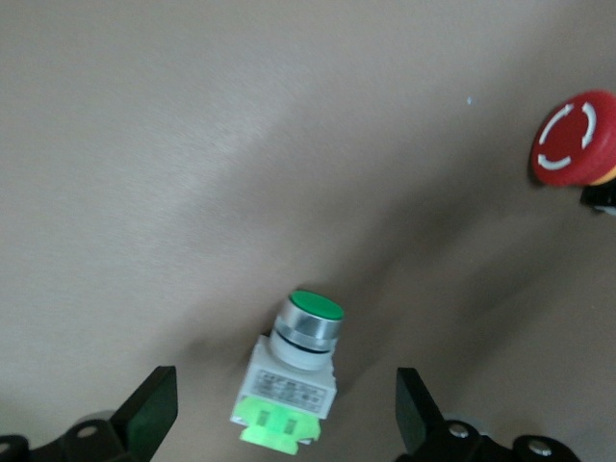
**The spot at x=143, y=411 further away than the spot at x=148, y=177? (Y/N)**
N

**How much distance separates the camera from the green button at x=292, y=382? Reply in plain English.**
Approximately 6.1 inches.

**Judging from the image, how far is the green button at x=292, y=382 from the spot at x=472, y=231? Reply in plain English.**
Estimated: 4.3 inches.

**Okay, the spot at x=445, y=397 versus the spot at x=423, y=83: which one's closer to the camera? Reply in plain English.**
It looks like the spot at x=423, y=83 is nearer.

**how far is it the spot at x=306, y=331 to the spot at x=148, y=177
Reply in plain English.**
The distance is about 3.9 inches.

**Estimate the camera's range to the spot at x=472, y=231. Reply in plain English.**
7.1 inches.

**Give the depth of the spot at x=172, y=181 relative to the camera. Reply in plain English.**
6.7 inches from the camera.

**Find the distance between the spot at x=143, y=411 and the spot at x=423, y=83. Reply in plain English.**
Straight line: 6.7 inches.

